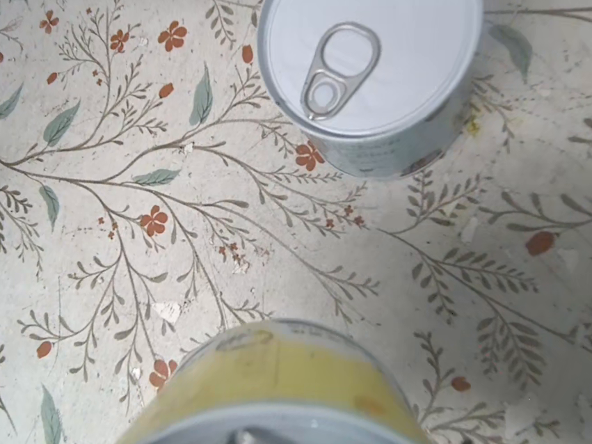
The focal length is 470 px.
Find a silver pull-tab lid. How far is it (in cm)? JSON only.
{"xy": [325, 81], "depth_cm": 15.9}
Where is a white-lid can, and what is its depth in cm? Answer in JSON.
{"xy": [371, 18], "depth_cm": 15.7}
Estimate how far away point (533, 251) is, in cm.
18.3
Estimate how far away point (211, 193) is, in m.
0.235
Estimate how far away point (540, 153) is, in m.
0.188
